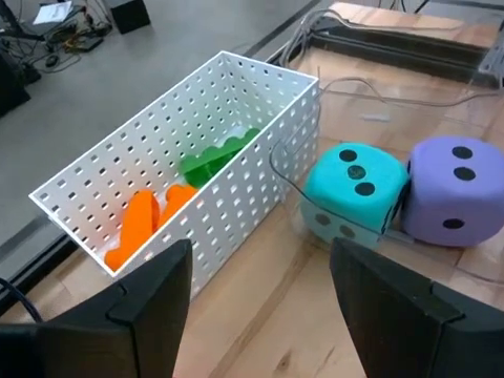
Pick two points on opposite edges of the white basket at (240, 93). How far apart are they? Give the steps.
Actual span ≈ 18.0 cm
Edges: (143, 110), (260, 221)
Span in the image = √((260 - 143)² + (221 - 110)²) = 161 px
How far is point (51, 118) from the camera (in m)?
2.205
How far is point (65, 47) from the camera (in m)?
2.812
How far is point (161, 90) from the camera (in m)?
2.197
